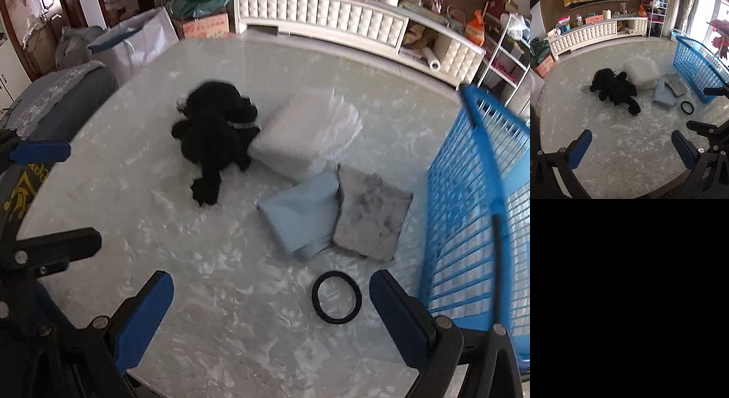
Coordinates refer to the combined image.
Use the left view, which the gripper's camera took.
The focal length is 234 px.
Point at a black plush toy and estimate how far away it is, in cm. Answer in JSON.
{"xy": [215, 139], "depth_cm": 21.8}
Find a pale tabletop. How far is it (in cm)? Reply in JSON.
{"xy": [231, 364], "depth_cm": 15.6}
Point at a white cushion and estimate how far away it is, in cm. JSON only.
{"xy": [308, 135], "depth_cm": 21.1}
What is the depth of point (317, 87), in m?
0.322
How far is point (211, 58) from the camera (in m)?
0.377
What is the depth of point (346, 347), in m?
0.163
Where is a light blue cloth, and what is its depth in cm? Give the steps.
Position in the image: (301, 215)
Opposite edges: (295, 185), (323, 248)
Size in the image = sqrt((323 - 295)^2 + (248 - 185)^2) = 69 px
Real size ≈ 6.4 cm
Depth = focal length * real size / size in the image = 234 * 6.4 / 69 = 21.7 cm
